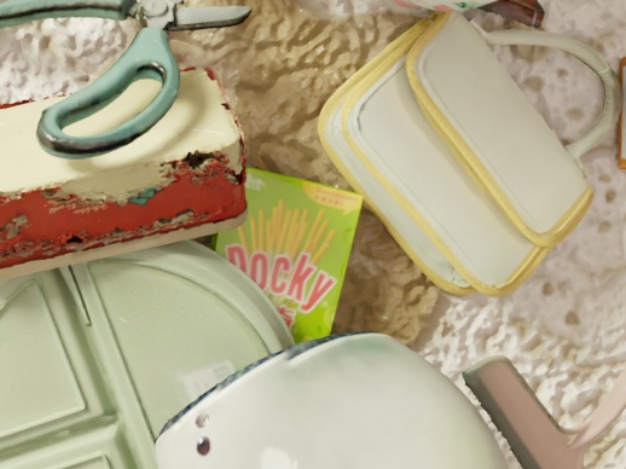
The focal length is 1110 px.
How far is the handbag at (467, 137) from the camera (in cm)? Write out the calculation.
Edges: (388, 231), (599, 53)
Real span: about 17.4 cm
Apparent span = sqrt((599 - 388)^2 + (231 - 53)^2) = 276 px
Depth = focal length * real span / apparent span = 1110 * 17.4 / 276 = 70.0 cm
